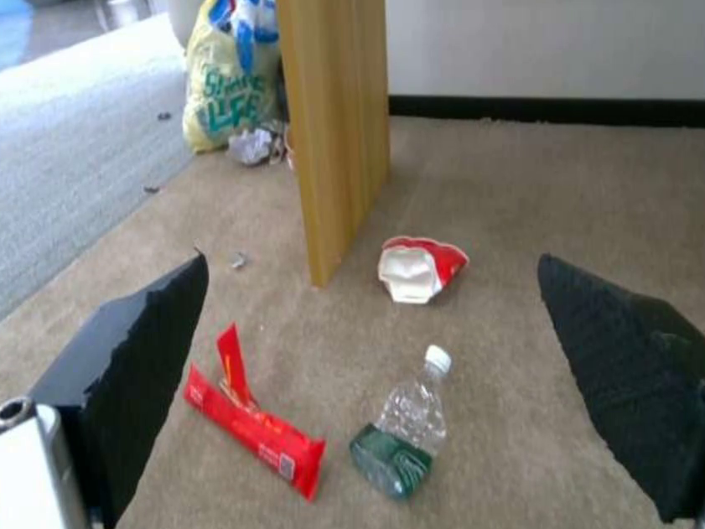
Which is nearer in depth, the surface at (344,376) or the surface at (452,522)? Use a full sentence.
Depth-wise, of the surface at (344,376) and the surface at (452,522), the nearer is the surface at (452,522).
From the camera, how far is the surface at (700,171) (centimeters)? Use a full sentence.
The range from the camera to the surface at (700,171) is 82.7 cm.
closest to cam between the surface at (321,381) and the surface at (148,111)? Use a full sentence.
Measured from the camera, the closer of the surface at (321,381) and the surface at (148,111) is the surface at (321,381).
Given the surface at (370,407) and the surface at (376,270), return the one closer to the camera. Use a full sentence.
Comparing the surface at (370,407) with the surface at (376,270), the nearer to the camera is the surface at (370,407).
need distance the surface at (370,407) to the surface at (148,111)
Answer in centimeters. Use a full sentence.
The surface at (370,407) and the surface at (148,111) sit about 145.6 cm from each other.
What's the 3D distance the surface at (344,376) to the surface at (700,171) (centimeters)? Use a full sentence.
The 3D distance between the surface at (344,376) and the surface at (700,171) comes to 80.1 cm.
